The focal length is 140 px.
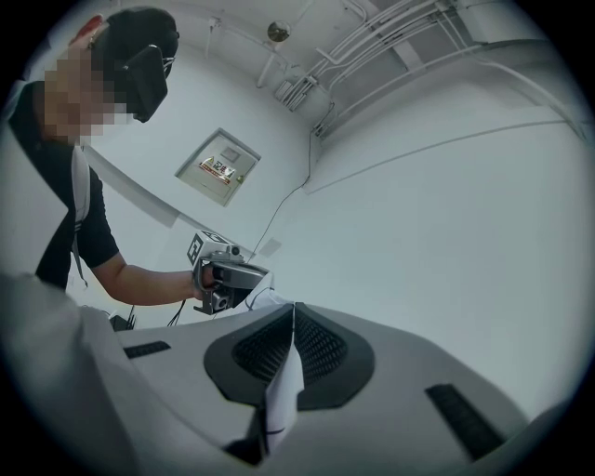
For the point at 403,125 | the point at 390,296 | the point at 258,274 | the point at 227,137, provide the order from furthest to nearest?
the point at 227,137, the point at 403,125, the point at 390,296, the point at 258,274

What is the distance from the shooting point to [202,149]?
37.73 inches

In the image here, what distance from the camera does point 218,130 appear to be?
1.01 metres

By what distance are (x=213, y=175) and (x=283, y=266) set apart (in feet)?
3.10

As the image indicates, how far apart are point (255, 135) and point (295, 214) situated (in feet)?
2.95

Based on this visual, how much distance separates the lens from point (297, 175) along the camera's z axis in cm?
140.8

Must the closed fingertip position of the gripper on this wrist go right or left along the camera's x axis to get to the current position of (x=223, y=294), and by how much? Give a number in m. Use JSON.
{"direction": "left", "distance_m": 0.120}

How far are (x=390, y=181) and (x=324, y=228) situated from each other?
0.42 meters

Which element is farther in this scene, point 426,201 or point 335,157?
point 335,157

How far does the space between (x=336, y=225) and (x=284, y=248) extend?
1.588ft

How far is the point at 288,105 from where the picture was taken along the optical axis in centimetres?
137.8

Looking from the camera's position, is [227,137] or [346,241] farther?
[227,137]

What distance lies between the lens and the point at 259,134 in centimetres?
120.9

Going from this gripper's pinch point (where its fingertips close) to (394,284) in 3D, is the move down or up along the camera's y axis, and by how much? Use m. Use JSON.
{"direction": "down", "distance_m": 0.095}

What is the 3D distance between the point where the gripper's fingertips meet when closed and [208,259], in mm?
183

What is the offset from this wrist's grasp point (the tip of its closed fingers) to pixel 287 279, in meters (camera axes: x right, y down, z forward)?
(-0.056, 0.207, 0.728)

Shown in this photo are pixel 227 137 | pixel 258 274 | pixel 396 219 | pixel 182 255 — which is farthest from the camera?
pixel 227 137

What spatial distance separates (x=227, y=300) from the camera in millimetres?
220

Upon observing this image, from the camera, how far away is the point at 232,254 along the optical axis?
0.27 metres

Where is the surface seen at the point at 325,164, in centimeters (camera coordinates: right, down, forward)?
(26.8, -70.3, 126.0)

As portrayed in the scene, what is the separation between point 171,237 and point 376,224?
133.5cm

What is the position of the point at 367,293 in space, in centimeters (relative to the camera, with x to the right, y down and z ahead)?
(23.6, 19.2, 43.0)

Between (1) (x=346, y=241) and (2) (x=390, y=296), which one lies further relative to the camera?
(1) (x=346, y=241)

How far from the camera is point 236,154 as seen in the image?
3.687 ft

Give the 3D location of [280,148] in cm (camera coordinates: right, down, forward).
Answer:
(-18.5, -92.2, 132.2)

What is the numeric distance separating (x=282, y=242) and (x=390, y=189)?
0.86 metres

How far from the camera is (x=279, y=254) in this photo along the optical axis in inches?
43.18
